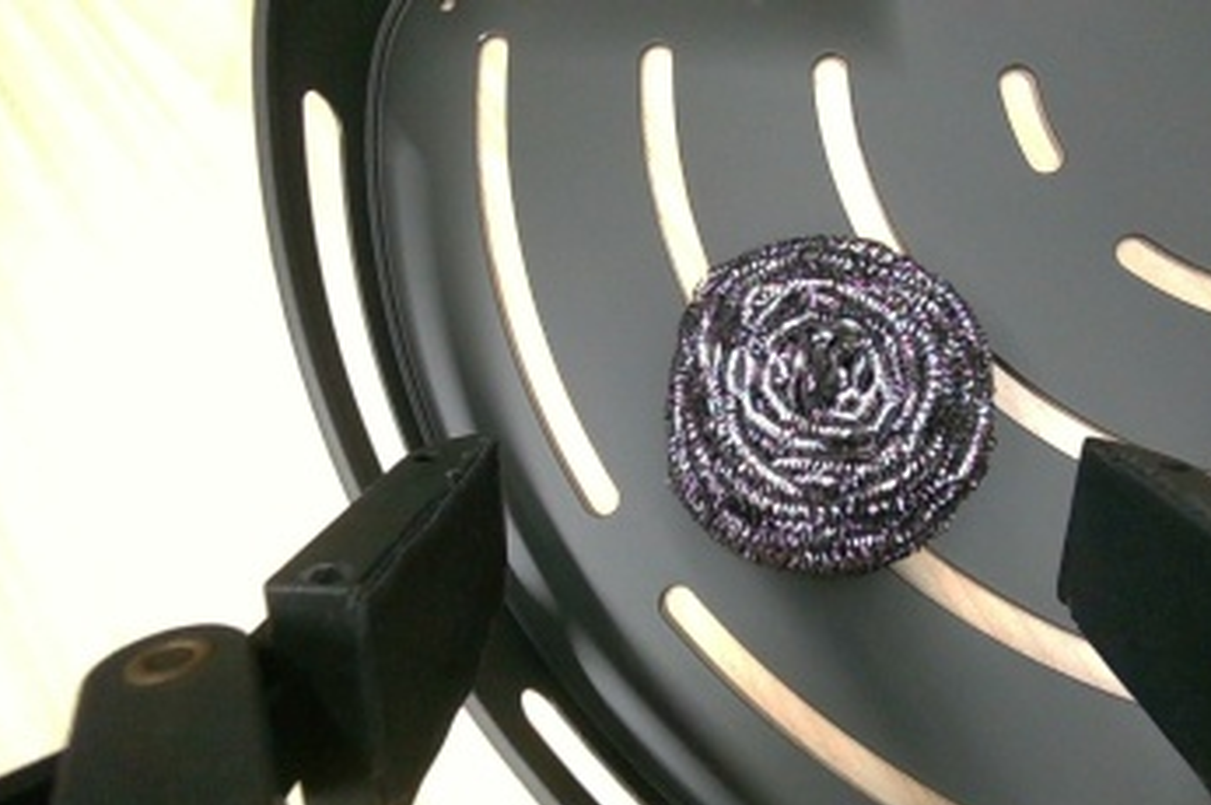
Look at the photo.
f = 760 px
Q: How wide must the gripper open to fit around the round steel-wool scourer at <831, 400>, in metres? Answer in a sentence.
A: The width across the round steel-wool scourer at <831, 400> works out to 0.053 metres.
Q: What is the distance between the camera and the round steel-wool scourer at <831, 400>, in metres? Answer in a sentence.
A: Looking through the camera, the round steel-wool scourer at <831, 400> is about 0.122 metres away.
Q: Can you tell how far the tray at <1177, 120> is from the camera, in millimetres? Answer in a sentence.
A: The camera is separated from the tray at <1177, 120> by 158 millimetres.
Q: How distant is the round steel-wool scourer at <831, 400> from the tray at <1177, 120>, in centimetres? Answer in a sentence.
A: As the crow flies, the tray at <1177, 120> to the round steel-wool scourer at <831, 400> is 10.6 centimetres.
